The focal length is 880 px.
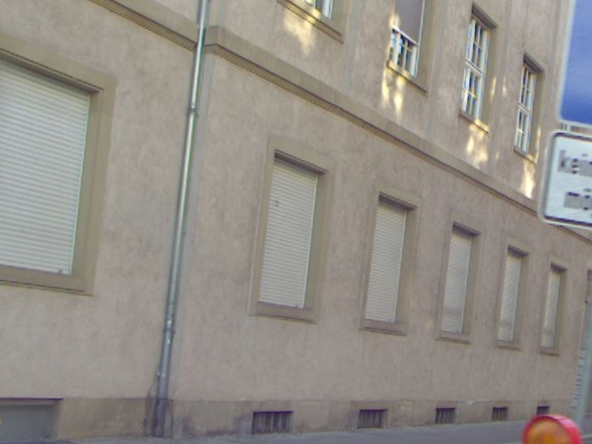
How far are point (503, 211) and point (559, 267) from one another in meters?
4.17

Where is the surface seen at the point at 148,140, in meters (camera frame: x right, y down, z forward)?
(-1.74, -0.91, 10.88)

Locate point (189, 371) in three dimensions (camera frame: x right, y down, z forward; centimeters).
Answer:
(-135, 182, 1111)

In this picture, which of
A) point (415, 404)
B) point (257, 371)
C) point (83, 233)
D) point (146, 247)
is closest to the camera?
point (83, 233)

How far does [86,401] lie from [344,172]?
5.64 metres

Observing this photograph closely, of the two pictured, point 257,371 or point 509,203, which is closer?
point 257,371

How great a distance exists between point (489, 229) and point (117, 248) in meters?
10.1

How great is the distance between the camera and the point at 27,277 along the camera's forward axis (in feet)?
31.0

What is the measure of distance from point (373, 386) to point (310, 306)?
7.81 ft

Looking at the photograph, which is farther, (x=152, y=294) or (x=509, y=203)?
(x=509, y=203)

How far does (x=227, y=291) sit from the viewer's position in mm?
11700

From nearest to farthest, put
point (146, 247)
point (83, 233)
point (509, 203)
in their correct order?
point (83, 233), point (146, 247), point (509, 203)

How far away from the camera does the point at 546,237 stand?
840 inches

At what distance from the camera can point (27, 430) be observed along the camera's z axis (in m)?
9.66

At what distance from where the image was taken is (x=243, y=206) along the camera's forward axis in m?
11.9

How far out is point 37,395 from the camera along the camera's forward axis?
9.60 metres

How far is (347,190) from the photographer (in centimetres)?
1398

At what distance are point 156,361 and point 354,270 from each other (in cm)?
425

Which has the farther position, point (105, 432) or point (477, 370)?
point (477, 370)

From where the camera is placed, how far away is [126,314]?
10638 mm

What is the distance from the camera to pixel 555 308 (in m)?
22.7

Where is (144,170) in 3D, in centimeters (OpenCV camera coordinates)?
(-179, -56, 1083)

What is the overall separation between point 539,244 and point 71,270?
44.8ft
